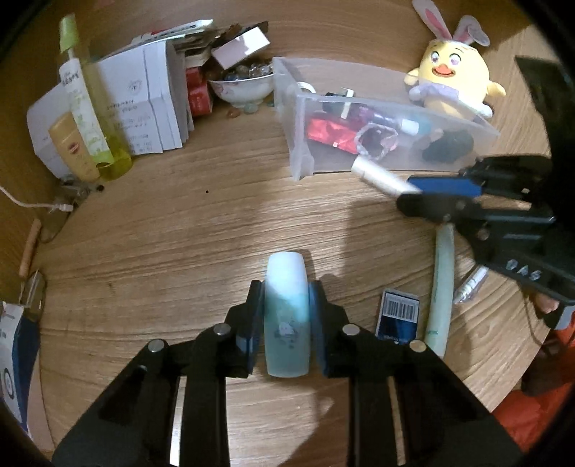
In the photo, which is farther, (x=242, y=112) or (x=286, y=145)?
(x=242, y=112)

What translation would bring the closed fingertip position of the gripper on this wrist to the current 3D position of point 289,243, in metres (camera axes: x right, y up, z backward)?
(0.002, 0.028, -0.021)

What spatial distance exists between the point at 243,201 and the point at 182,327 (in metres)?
0.106

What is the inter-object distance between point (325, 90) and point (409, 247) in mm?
237

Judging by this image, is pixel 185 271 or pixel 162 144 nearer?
pixel 185 271

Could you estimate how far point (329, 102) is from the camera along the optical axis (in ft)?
0.421

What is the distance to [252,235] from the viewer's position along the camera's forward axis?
6.12 inches

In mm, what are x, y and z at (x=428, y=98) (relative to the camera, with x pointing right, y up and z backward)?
(235, 224, -262)

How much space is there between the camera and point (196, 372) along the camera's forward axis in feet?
0.180

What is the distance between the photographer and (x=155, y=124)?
190mm

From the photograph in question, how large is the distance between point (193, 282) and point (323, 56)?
1.313ft

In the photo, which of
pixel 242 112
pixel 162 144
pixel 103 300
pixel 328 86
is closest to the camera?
pixel 103 300

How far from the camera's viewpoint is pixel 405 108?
0.135 meters

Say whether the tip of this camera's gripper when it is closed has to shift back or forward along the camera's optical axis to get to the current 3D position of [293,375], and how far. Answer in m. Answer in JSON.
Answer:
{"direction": "back", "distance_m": 0.035}

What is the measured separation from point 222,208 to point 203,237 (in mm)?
29

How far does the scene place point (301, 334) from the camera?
0.338 feet

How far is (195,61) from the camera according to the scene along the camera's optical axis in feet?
0.614

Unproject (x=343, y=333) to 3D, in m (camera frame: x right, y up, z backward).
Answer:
(0.021, -0.038, -0.075)

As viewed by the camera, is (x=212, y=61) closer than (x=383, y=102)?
No

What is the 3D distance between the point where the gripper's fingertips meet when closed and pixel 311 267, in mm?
23

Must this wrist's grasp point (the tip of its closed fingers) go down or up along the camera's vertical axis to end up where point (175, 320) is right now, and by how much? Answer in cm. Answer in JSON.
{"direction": "down", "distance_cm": 2.0}

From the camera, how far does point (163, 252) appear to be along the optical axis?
0.146m

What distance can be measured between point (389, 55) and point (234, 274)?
1.547ft

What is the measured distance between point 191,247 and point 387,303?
5.38 inches

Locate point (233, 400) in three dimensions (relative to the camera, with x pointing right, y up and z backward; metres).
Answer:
(-0.029, -0.091, -0.092)

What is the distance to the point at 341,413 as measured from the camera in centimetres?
8.8

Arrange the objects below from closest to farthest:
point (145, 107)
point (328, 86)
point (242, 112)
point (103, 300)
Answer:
point (103, 300)
point (145, 107)
point (328, 86)
point (242, 112)
